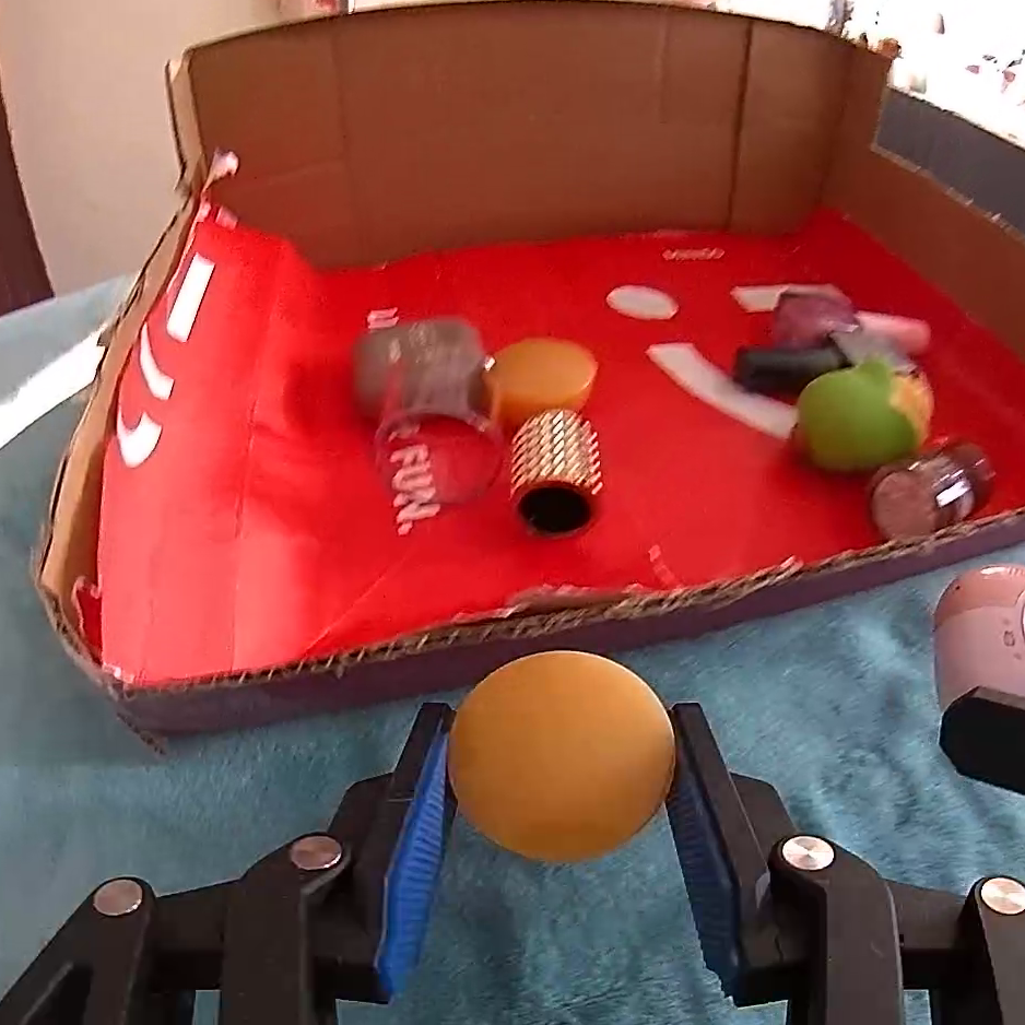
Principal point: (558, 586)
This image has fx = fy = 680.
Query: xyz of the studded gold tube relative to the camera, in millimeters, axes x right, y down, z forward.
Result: (-1, -28, 188)
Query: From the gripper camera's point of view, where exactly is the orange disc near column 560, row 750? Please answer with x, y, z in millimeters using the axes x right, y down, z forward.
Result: (0, 31, 104)
